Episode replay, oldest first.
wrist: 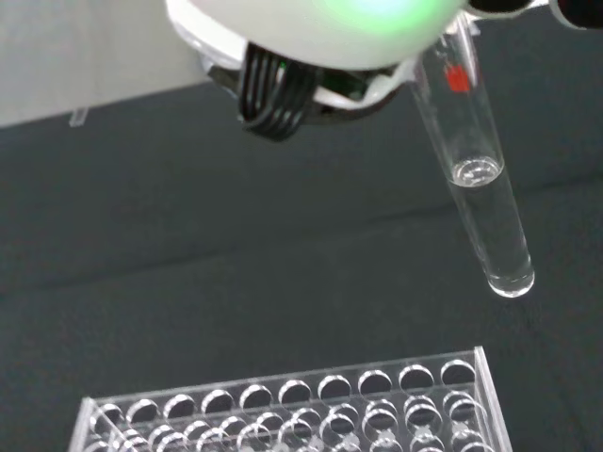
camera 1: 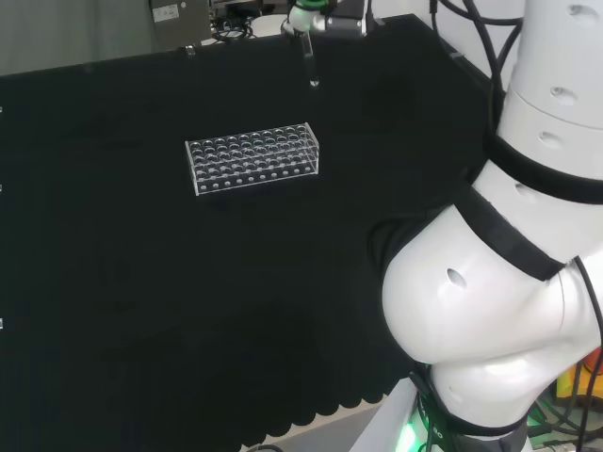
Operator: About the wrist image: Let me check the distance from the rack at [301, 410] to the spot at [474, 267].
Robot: The rack at [301, 410] and the spot at [474, 267] are 202 mm apart.
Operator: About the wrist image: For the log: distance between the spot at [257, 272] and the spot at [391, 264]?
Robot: The 3D distance between the spot at [257, 272] and the spot at [391, 264] comes to 119 mm.
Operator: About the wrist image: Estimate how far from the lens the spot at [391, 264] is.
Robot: The spot at [391, 264] appears at a camera distance of 486 mm.
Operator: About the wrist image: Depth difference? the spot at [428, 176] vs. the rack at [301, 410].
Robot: The difference in camera distance, the spot at [428, 176] minus the rack at [301, 410], is 214 mm.
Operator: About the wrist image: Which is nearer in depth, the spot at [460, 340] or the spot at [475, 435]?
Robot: Between the spot at [460, 340] and the spot at [475, 435], the lens is nearest to the spot at [475, 435].
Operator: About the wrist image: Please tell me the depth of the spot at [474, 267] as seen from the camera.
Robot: The spot at [474, 267] sits 467 mm from the camera.
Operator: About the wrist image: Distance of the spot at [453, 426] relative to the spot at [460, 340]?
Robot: Straight-line distance, the spot at [460, 340] to the spot at [453, 426]: 109 mm.
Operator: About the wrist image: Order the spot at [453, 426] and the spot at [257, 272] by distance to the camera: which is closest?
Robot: Between the spot at [453, 426] and the spot at [257, 272], the one more in the foreground is the spot at [453, 426].
